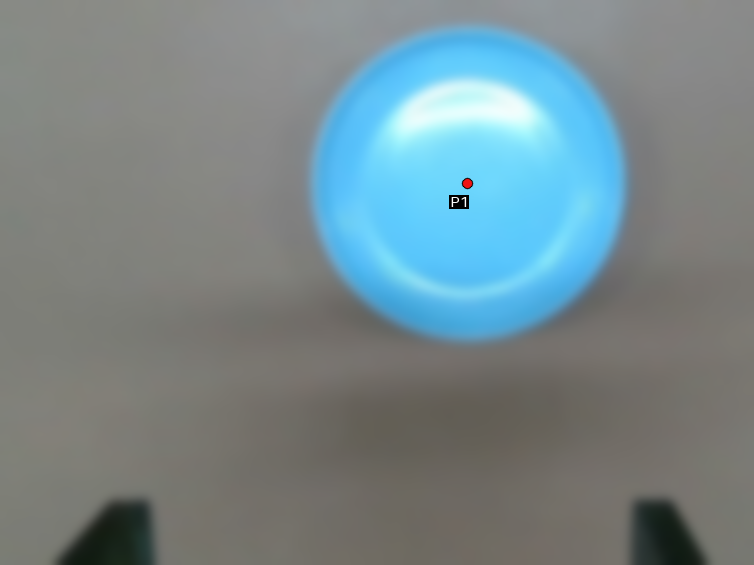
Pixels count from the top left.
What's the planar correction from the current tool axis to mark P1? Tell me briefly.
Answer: About 2.4 cm right and 4.7 cm up.
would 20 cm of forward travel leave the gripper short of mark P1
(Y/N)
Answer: Y
